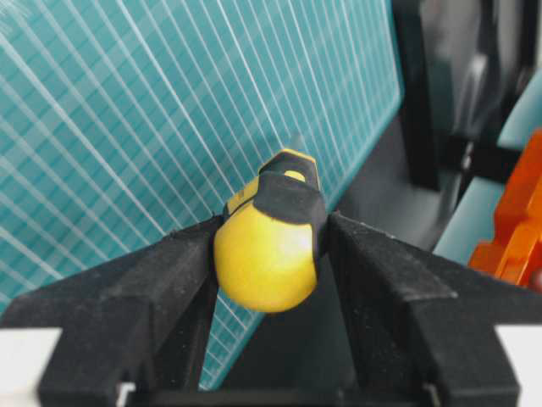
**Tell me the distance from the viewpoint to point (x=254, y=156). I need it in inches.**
13.0 inches

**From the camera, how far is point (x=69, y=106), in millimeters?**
216 millimeters

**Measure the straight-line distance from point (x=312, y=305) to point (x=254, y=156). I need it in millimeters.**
187 millimeters

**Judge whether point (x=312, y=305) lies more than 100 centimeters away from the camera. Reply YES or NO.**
NO

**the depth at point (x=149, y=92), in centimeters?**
24.7 centimeters

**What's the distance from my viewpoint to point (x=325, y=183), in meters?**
0.416 meters

